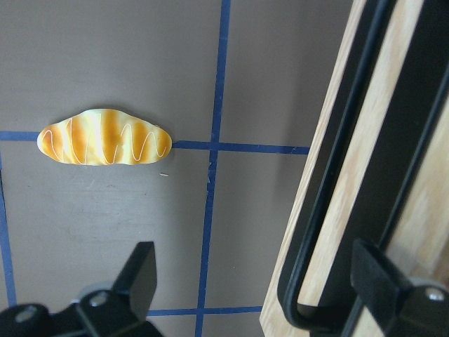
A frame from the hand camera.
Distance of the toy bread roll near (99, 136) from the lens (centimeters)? about 31.9 centimeters
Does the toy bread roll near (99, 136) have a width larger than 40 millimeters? yes
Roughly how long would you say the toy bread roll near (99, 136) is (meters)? about 0.127 meters
